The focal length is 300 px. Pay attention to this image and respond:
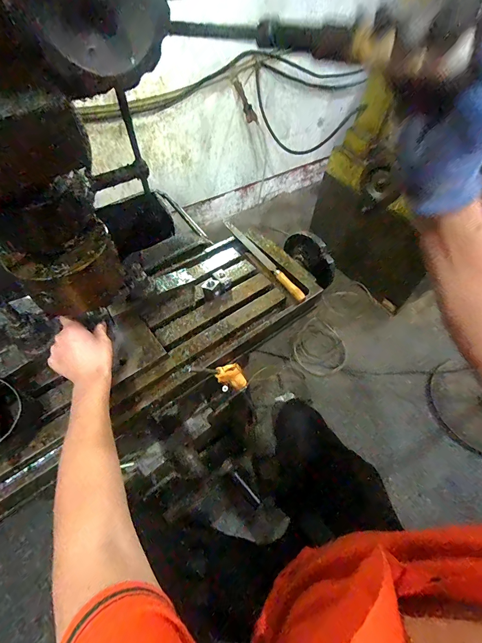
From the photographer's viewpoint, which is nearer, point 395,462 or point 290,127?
point 395,462

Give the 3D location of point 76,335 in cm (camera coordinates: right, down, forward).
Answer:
(-22.8, 2.0, 41.7)

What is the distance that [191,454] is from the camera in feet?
1.969

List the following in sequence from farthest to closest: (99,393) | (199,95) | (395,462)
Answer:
1. (199,95)
2. (395,462)
3. (99,393)

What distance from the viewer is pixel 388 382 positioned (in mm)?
1429

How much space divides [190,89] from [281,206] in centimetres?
91.0

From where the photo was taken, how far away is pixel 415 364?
5.028ft

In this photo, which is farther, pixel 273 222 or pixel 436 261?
pixel 273 222

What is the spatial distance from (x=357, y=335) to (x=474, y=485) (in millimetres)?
788

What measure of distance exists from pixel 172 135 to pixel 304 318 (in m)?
1.140

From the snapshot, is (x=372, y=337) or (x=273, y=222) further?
(x=273, y=222)

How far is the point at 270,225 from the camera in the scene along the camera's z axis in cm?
212.7

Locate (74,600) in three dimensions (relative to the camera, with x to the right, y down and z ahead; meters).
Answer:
(-0.121, 0.203, 0.219)

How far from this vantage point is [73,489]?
0.939 feet

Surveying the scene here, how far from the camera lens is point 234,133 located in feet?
5.561

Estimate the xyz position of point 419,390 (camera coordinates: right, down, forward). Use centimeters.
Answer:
(83.1, 32.0, 139.8)

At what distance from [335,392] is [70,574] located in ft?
4.421

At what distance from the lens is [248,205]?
2.187m

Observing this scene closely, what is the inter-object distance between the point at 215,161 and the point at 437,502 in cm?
198.4

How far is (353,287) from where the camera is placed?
1690 millimetres

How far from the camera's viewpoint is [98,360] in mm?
417

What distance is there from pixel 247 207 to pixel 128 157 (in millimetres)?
945

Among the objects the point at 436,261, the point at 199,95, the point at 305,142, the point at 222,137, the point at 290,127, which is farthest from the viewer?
the point at 305,142
